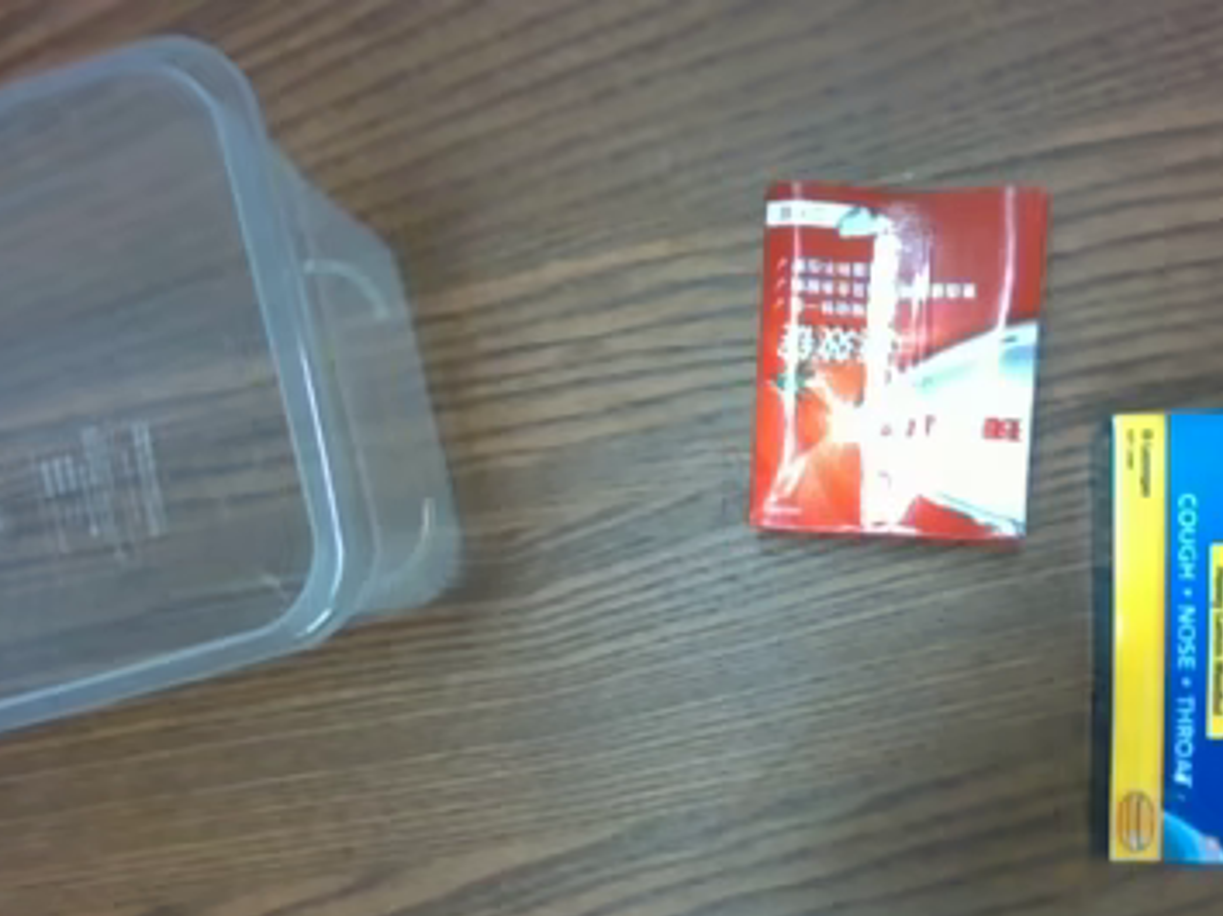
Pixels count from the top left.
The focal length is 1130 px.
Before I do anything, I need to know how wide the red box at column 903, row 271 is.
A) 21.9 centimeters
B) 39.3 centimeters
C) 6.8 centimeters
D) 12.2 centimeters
C
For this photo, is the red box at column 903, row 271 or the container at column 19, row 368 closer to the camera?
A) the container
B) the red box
B
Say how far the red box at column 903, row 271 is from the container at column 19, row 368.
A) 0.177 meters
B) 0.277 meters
B
